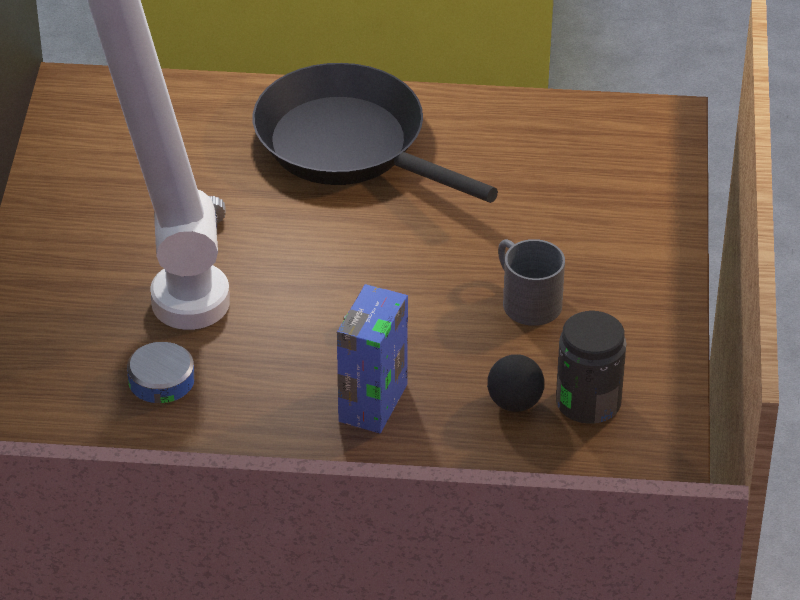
Among the jar and the mug, which one is larger lengthwise? Reply in plain English.
Probably the jar.
open gripper how much for the mug (centimeters)? Reply in plain English.
Just about 8cm.
Would the ball make it through a 4cm-wide passage?
no
Give me the width of the jar, please. In centimeters, please. Reply in plain English.
8cm
In this picture, how far from the camera is the jar (centimeters)? Reply in plain English.
332cm or so.
camera to the mug distance pls
In centimeters, please. Reply in plain English.
Approximately 347cm.
Could you tell me how far apart the jar at pixel (591, 367) and the mug at pixel (532, 280) really are (centimeters)? Reply in plain English.
20cm or so.
